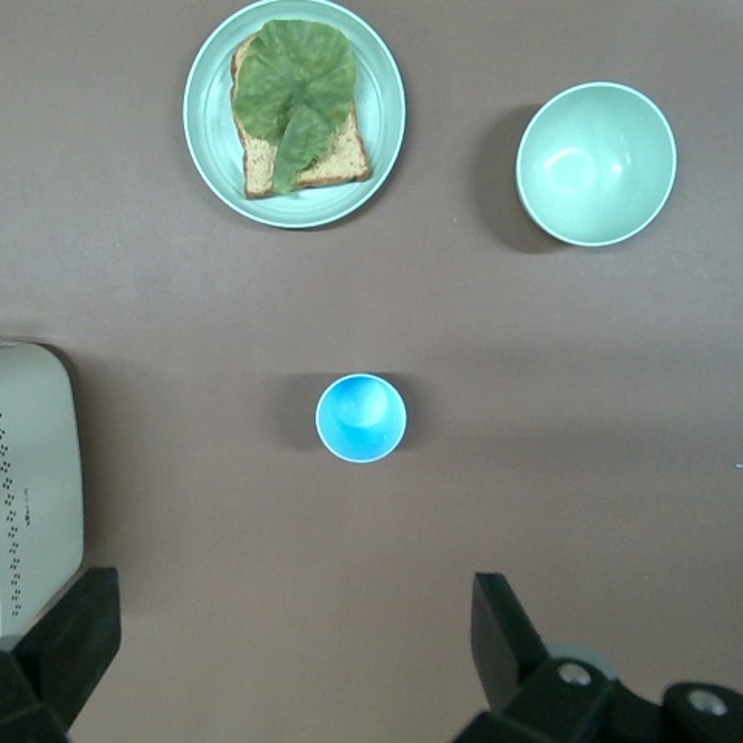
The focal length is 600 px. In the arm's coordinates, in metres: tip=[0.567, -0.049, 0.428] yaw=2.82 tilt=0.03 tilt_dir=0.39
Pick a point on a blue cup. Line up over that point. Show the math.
Blue cup: at (358, 410)
Going straight down, the gripper lands at: (332, 396)
Error right in the picture ≈ 0.024 m
Error up in the picture ≈ -0.015 m
Picture right, in the arm's axes = (cos(yaw), sin(yaw)) = (cos(2.82), sin(2.82)) = (-0.949, 0.316)
Picture up, in the arm's axes = (-sin(yaw), cos(yaw)) = (-0.316, -0.949)
Move = error right × picture right + error up × picture up = 0.024 × (-0.949, 0.316) + (-0.015) × (-0.316, -0.949) = (-0.018, 0.022) m
Goal = tip + move = (0.567, -0.049) + (-0.018, 0.022) = (0.549, -0.027) m
Length of the move = √((-0.018)² + 0.022²) = 0.028 m
Lined up already (within 0.02 m)? 0.028 ≥ 0.02, so no
